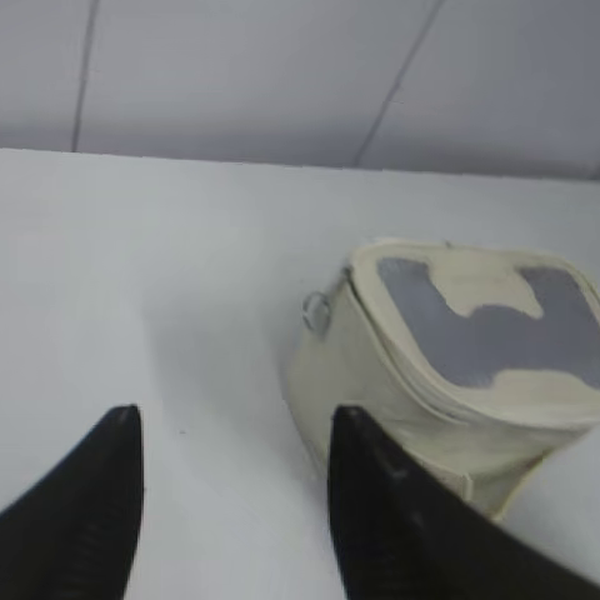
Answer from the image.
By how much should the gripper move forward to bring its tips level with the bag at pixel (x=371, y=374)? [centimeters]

Approximately 23.3 centimeters.

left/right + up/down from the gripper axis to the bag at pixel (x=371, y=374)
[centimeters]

Right 8.7 centimeters and down 11.4 centimeters.

